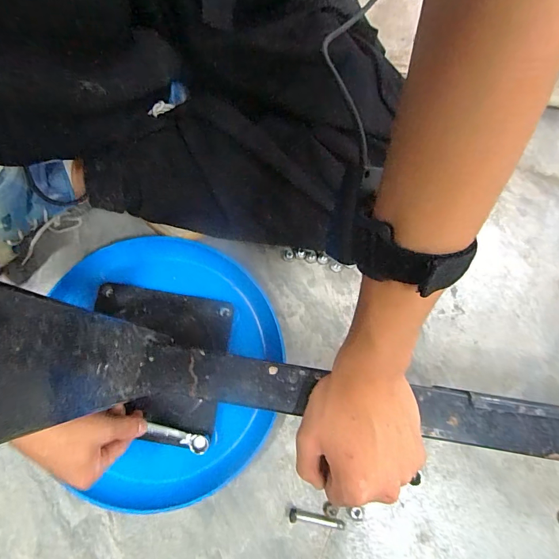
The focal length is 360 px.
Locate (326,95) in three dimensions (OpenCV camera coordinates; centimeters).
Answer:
(4.4, -18.2, 36.2)

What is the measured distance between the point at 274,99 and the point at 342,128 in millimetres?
72

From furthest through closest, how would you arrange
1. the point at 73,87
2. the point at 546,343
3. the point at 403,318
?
the point at 546,343, the point at 73,87, the point at 403,318

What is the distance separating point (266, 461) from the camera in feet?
1.363

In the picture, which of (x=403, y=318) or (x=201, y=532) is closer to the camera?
(x=403, y=318)

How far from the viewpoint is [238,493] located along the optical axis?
40.5 cm

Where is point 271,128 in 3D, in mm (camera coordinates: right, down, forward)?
(-10, -153, 367)

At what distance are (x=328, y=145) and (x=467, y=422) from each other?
276 millimetres

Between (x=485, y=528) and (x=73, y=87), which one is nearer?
(x=73, y=87)

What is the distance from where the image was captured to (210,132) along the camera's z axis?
14.46 inches

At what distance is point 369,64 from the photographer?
0.370 metres

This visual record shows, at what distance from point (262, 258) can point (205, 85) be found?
208 millimetres

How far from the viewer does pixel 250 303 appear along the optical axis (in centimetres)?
43.7

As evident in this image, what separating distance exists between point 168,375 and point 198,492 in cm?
16.2

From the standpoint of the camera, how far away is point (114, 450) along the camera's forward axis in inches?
13.19

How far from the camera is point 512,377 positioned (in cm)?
46.0

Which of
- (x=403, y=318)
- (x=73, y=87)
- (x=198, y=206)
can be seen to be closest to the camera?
(x=403, y=318)

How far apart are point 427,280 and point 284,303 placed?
0.265 m

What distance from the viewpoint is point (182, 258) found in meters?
0.443

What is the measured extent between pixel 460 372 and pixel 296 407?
25.3 centimetres

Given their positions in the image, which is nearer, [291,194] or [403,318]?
[403,318]

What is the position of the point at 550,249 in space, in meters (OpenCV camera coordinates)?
(0.347, -0.040, 0.504)

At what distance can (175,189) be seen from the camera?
1.267 feet
